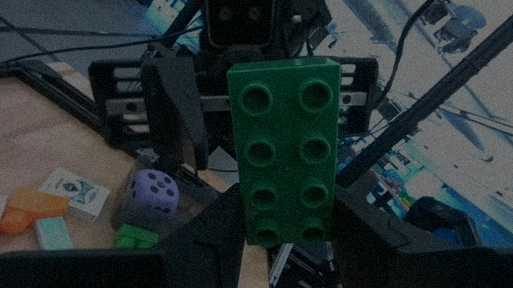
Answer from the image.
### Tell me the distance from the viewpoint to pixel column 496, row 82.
328.0cm

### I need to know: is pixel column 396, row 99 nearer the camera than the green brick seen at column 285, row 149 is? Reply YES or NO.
NO

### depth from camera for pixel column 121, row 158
58.5cm

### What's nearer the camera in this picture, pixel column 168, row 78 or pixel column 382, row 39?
pixel column 168, row 78

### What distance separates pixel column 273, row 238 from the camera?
9.4cm

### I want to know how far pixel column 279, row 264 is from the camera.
65.3cm

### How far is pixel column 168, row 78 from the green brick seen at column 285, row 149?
8.8cm

